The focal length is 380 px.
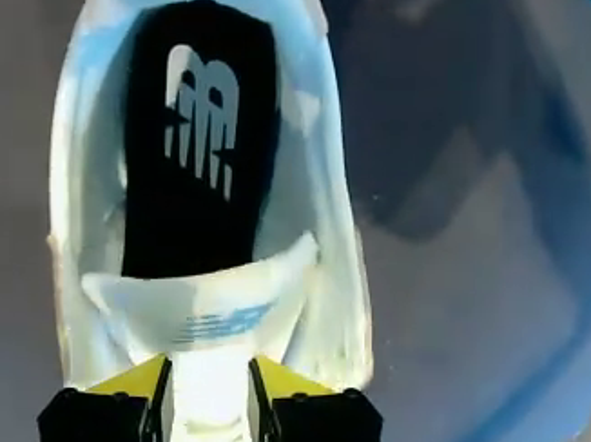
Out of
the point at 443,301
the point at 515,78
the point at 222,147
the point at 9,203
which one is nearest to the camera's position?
the point at 222,147

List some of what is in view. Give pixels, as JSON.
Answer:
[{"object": "tongue", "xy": [196, 307]}, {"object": "black insole", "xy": [191, 144]}]

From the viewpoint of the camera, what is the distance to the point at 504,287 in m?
0.284

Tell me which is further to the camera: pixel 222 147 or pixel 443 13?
pixel 443 13

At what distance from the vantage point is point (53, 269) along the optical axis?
0.596ft

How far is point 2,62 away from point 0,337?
17.5 centimetres

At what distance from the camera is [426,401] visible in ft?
1.031

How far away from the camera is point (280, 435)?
75 mm

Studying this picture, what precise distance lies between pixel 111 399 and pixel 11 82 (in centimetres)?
16.2

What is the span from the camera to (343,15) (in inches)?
6.95

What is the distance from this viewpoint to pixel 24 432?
0.220 m

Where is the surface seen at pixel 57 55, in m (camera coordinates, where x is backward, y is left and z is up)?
(-0.145, 0.110, 0.082)

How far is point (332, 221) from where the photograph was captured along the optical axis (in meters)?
0.115

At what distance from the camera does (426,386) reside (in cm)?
30.4

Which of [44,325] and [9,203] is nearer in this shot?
[9,203]

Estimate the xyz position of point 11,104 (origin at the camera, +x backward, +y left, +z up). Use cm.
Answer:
(-14.5, 13.8, 6.0)

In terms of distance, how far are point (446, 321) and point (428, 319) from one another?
2.1 centimetres

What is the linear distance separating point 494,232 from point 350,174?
5.20 inches
